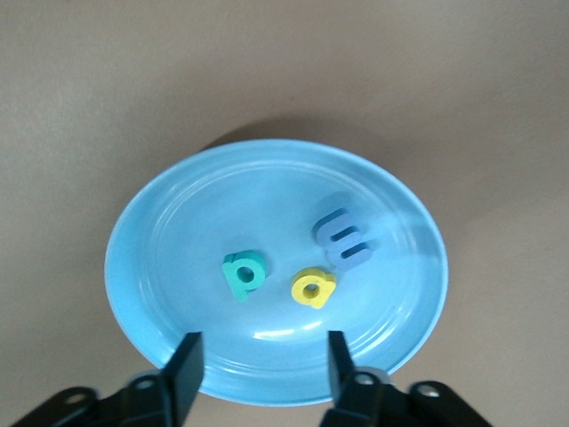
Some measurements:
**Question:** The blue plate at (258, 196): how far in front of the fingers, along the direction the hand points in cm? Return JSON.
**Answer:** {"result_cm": 3.2}

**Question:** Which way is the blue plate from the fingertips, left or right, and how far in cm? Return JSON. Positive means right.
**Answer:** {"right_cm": -0.6}

